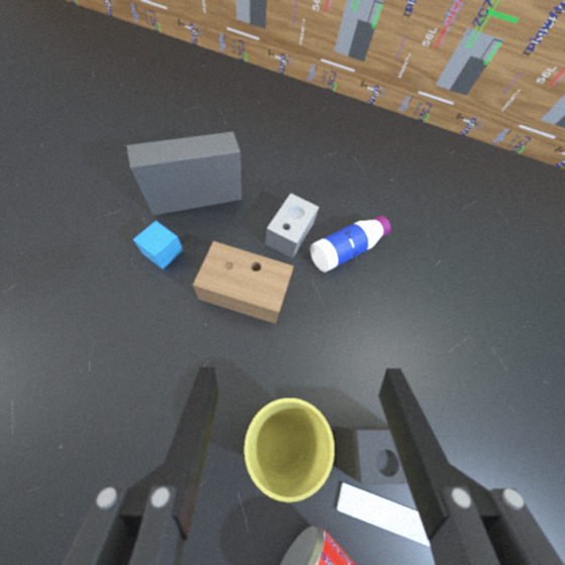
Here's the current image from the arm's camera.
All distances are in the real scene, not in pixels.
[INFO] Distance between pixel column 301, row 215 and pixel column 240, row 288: 14cm
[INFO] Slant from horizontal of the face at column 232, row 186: 90 degrees
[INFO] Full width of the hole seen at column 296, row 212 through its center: 2cm
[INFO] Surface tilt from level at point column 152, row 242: 0 degrees
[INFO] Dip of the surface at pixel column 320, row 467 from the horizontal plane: 81 degrees
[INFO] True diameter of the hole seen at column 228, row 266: 1cm
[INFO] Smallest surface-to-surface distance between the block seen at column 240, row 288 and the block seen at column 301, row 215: 4cm
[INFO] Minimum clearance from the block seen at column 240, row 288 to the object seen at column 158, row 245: 5cm
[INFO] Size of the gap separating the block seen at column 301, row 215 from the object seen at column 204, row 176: 7cm
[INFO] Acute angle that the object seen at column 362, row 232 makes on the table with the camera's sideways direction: 31 degrees
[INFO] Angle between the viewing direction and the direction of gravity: 25 degrees
